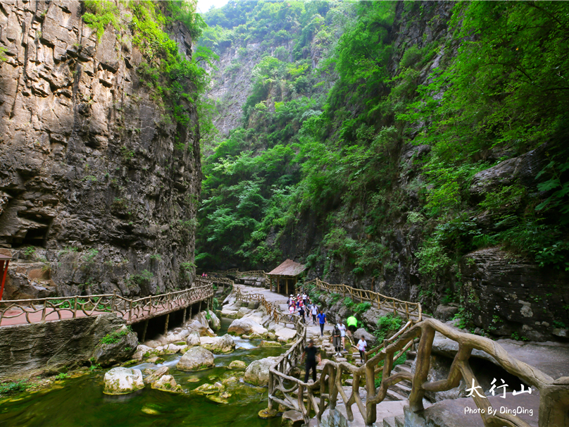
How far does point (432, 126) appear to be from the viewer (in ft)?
34.3

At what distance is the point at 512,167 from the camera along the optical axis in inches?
247

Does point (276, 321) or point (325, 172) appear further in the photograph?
point (325, 172)

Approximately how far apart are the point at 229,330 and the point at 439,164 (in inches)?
556

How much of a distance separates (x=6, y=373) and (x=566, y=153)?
46.3ft

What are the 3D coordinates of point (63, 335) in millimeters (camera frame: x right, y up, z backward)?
(-7289, -4025, -8503)

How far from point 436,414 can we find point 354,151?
66.1 feet

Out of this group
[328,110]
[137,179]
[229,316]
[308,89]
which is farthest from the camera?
[308,89]

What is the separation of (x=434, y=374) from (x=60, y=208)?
16699mm

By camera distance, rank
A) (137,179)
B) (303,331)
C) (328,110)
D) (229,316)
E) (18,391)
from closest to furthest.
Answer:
1. (18,391)
2. (303,331)
3. (137,179)
4. (229,316)
5. (328,110)

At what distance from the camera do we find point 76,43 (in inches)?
575

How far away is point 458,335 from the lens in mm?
2095

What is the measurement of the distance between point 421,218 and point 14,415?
14599 millimetres

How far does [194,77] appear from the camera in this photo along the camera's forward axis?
21740mm

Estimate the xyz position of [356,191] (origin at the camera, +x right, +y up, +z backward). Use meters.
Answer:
(5.38, 1.67, -20.24)

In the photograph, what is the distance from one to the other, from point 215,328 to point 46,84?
55.5ft

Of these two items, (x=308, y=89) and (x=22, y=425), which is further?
(x=308, y=89)

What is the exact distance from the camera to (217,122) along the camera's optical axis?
187ft

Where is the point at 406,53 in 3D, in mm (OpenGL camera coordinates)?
(8101, 10640, -18061)

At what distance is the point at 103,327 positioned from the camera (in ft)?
31.1

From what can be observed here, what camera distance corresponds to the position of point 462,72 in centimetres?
685

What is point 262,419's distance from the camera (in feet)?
21.6

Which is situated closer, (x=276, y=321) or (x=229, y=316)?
(x=276, y=321)
